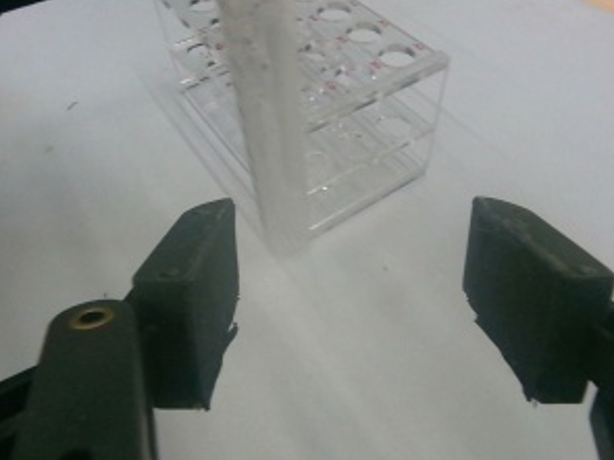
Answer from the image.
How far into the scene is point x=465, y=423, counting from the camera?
17 cm.
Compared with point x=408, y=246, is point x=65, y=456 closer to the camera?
Yes.
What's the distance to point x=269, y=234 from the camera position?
23 cm.
